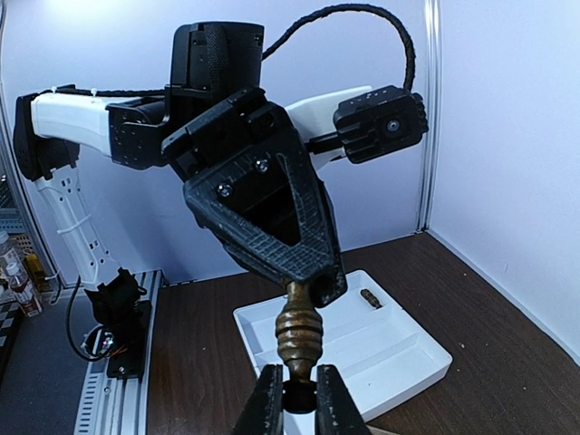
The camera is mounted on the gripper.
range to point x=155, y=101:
26 centimeters.
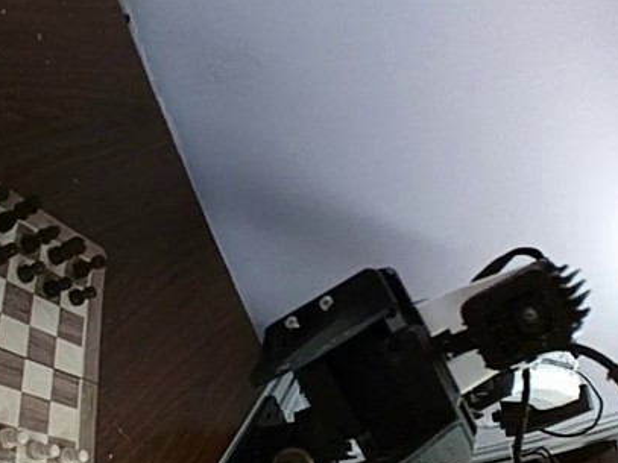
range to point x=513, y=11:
66 centimeters.
